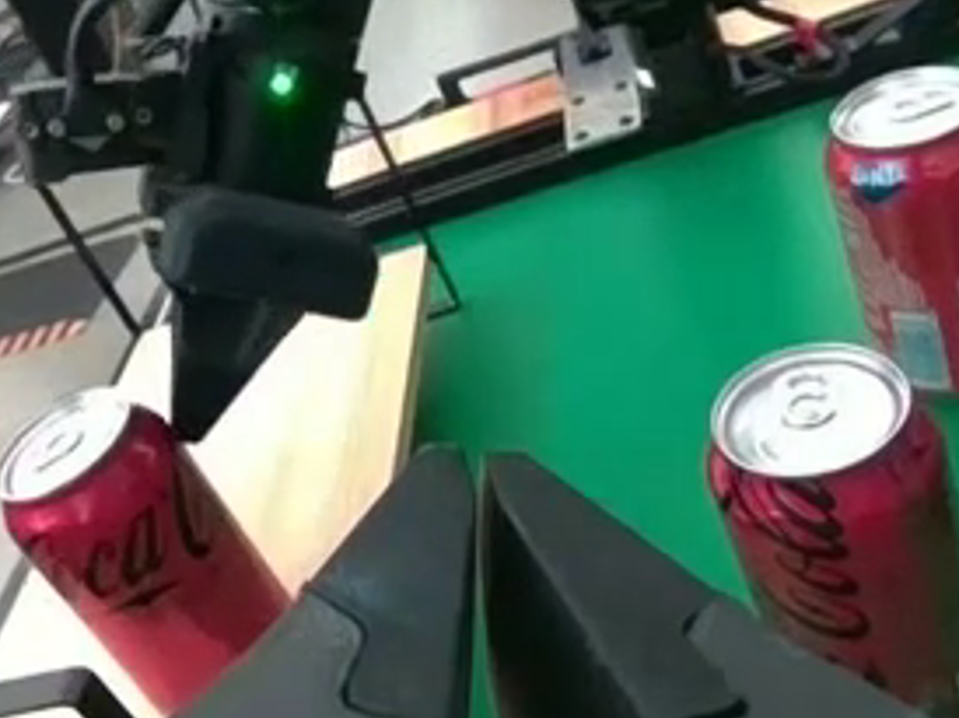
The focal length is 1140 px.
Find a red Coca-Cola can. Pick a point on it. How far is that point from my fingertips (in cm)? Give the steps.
Where the fingertips would meet: pixel (476, 496), depth ≈ 11.0 cm
Red Coca-Cola can: pixel (831, 467), depth ≈ 29.7 cm
Ahead = object depth − fingertip depth = 29.7 − 11.0 = 18.7 cm
Right of the fingertips ≈ 11.1 cm
Down from the fingertips ≈ 2.6 cm
Total distance = √(ahead² + right² + down²) = √(18.7² + 11.1² + 2.6²) = 21.9 cm
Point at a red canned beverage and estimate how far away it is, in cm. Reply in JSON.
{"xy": [915, 127], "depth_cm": 40.6}
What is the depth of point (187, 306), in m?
0.395
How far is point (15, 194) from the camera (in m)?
4.070
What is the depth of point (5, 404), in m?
2.799
